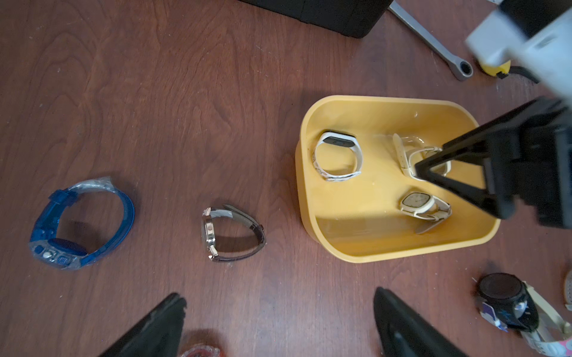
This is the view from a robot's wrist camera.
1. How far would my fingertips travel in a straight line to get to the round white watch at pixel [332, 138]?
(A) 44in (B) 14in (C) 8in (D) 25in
(C)
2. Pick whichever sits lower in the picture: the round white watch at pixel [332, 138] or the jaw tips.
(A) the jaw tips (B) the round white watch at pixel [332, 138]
(A)
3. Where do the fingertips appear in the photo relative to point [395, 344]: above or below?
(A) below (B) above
(B)
